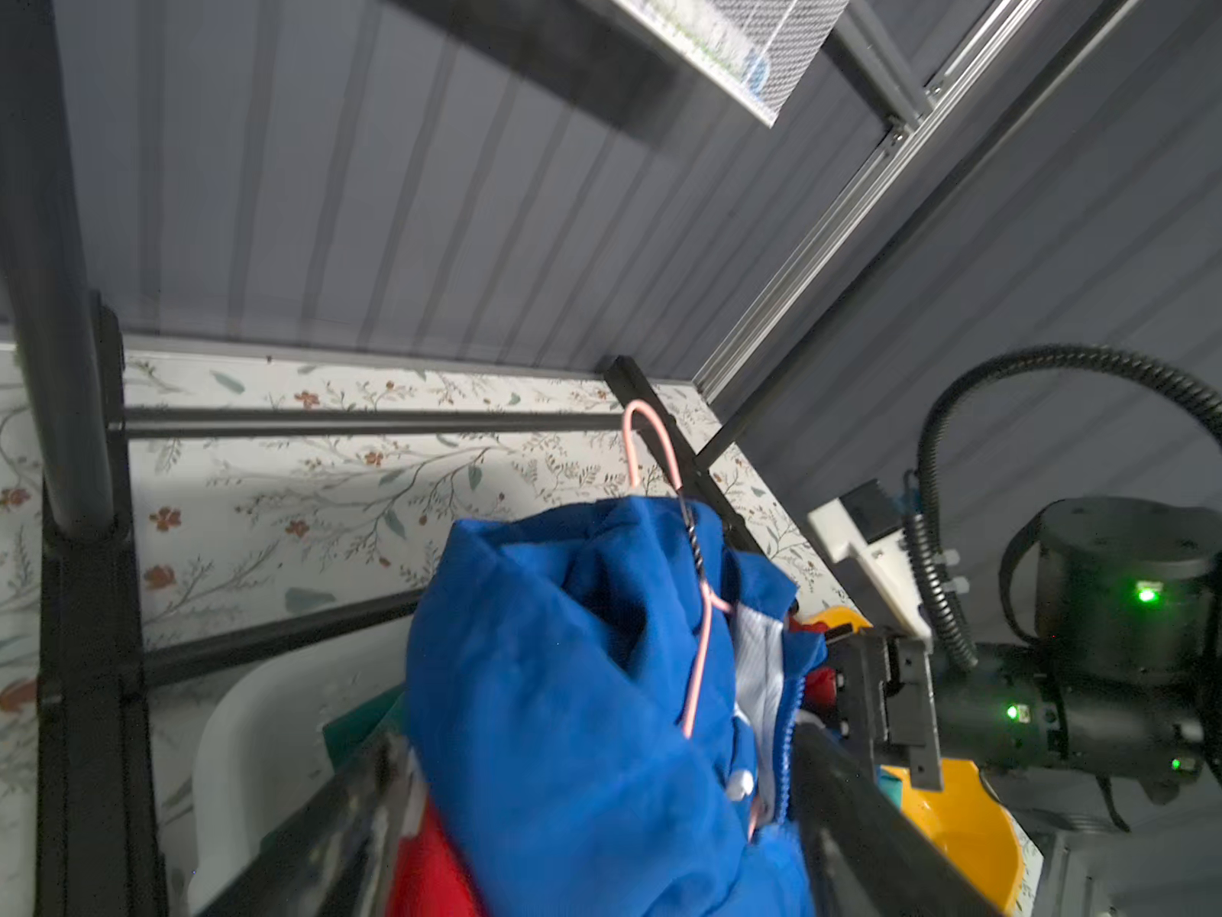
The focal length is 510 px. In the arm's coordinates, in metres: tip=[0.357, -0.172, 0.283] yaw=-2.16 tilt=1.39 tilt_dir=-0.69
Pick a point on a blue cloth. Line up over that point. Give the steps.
Blue cloth: at (591, 816)
Going straight down, the gripper lands at: (436, 882)
Gap right in the image ≈ 0.035 m
Gap up in the image ≈ 0.014 m
Image right, in the arm's axes = (cos(yaw), sin(yaw)) = (cos(-2.16), sin(-2.16)) = (-0.556, -0.831)
Image up, in the arm's axes = (-sin(yaw), cos(yaw)) = (0.831, -0.556)
Move = gap right · image right + gap up · image up = 0.035 · (-0.556, -0.831) + 0.014 · (0.831, -0.556) = (-0.008, -0.037) m
Goal = tip + move = (0.357, -0.172) + (-0.008, -0.037) = (0.349, -0.209) m
Distance to move = √((-0.008)² + (-0.037)²) = 0.038 m
Already lined up (within 0.02 m)? 0.038 ≥ 0.02, so no
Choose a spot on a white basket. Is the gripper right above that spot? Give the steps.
White basket: at (321, 682)
Going straight down, the gripper lands at: (436, 882)
Gap right in the image ≈ -0.048 m
Gap up in the image ≈ 0.080 m
Image right, in the arm's axes = (cos(yaw), sin(yaw)) = (cos(-2.16), sin(-2.16)) = (-0.556, -0.831)
Image up, in the arm's axes = (-sin(yaw), cos(yaw)) = (0.831, -0.556)
Move = gap right · image right + gap up · image up = -0.048 · (-0.556, -0.831) + 0.080 · (0.831, -0.556) = (0.093, -0.005) m
Goal = tip + move = (0.357, -0.172) + (0.093, -0.005) = (0.450, -0.177) m
Distance to move = √(0.093² + (-0.005)²) = 0.093 m
Lined up (within 0.02 m)? 0.093 ≥ 0.02, so no
